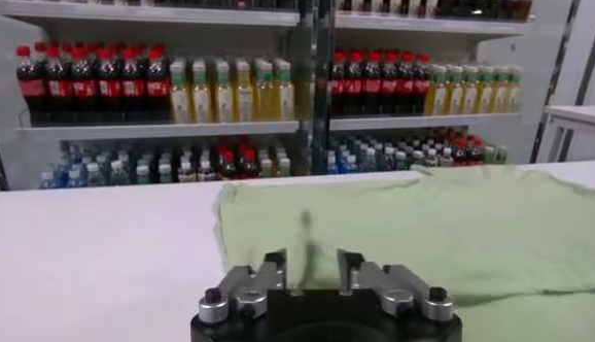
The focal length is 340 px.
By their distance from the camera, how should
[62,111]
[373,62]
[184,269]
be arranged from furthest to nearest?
[373,62] → [62,111] → [184,269]

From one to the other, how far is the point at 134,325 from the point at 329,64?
1.001 meters

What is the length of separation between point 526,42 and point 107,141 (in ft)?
5.753

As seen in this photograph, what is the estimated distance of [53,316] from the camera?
250 mm

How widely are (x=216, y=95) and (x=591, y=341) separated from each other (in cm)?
109.7

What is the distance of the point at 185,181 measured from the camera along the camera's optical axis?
119.9 centimetres

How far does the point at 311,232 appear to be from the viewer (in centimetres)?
37.1

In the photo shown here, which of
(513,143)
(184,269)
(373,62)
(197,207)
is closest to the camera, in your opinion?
(184,269)

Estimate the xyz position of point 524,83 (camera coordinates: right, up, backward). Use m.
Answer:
(0.960, 0.367, -1.441)

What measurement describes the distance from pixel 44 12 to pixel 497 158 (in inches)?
68.11

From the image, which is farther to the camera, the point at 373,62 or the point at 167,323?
the point at 373,62

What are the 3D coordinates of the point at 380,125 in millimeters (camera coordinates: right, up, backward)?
(313, 173, -1293)

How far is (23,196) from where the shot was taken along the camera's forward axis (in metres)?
0.421

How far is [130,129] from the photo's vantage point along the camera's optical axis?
1079 mm

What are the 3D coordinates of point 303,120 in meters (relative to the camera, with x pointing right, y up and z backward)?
(0.019, 0.177, -1.192)

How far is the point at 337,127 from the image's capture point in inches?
49.40

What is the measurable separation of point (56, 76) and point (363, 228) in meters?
1.083

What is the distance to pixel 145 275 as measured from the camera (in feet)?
0.976

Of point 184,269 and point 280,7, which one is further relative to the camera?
point 280,7

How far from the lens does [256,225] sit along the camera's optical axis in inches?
14.94

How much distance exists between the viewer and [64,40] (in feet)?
4.086

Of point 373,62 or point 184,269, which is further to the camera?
point 373,62

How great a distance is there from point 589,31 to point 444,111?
154.0 cm
